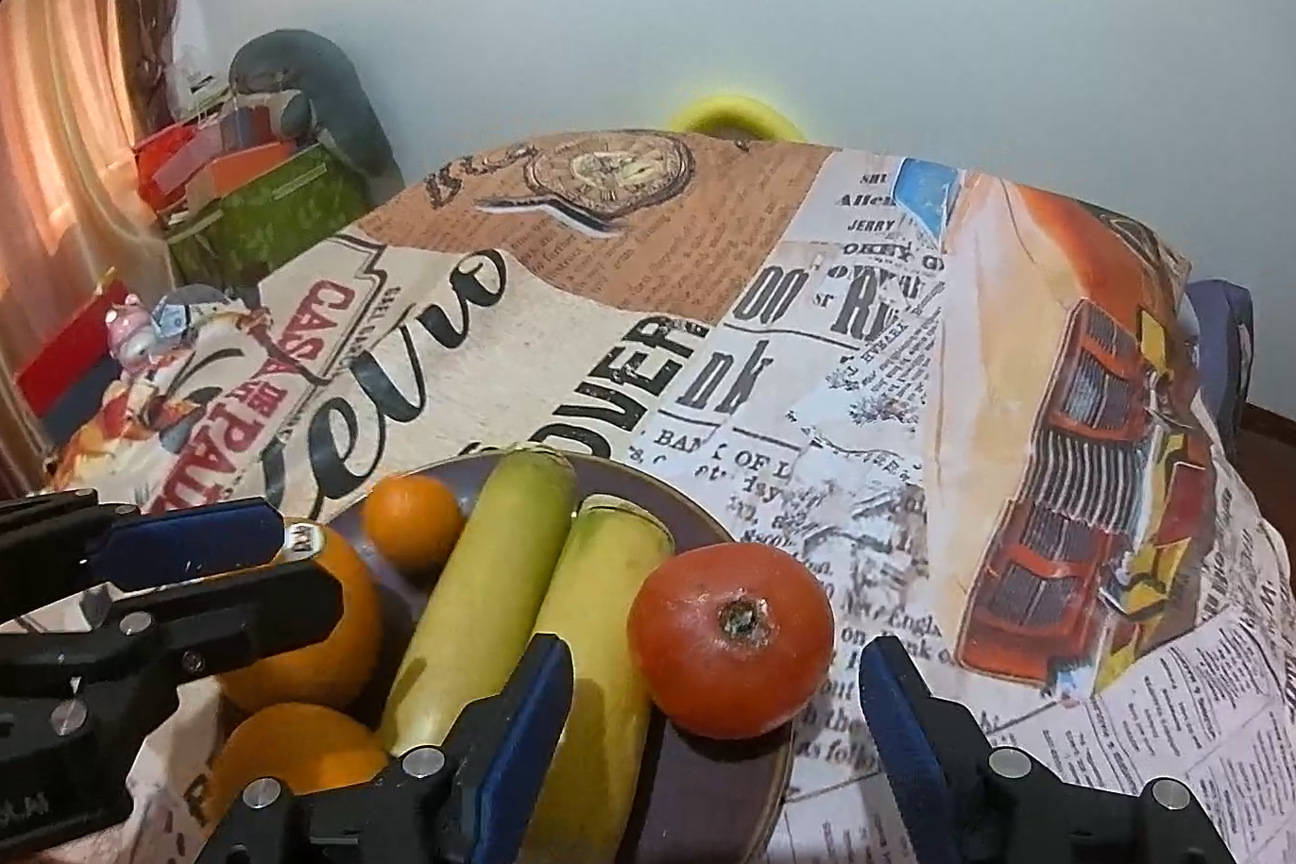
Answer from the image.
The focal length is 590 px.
Q: On a mirror-reversed display of this view, which side of the small orange at (411, 514) would the shiny red tomato at (731, 629) show up on, right or left? Return JSON.
A: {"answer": "left"}
Q: Passing an item from the spot of the shiny red tomato at (731, 629) to the spot of the small orange at (411, 514), which image direction does it move: left or right? Return JSON.
A: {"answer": "left"}
